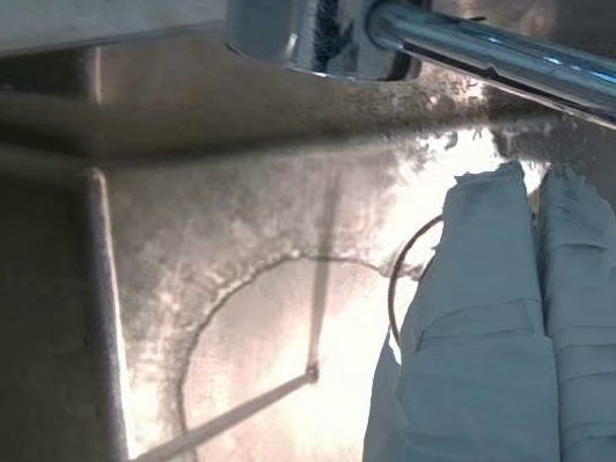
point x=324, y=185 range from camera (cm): 44.7
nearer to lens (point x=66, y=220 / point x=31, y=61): point x=31, y=61
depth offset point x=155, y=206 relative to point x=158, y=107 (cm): 13.7
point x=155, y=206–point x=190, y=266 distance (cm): 4.2
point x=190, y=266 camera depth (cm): 47.6
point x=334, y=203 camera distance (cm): 44.6
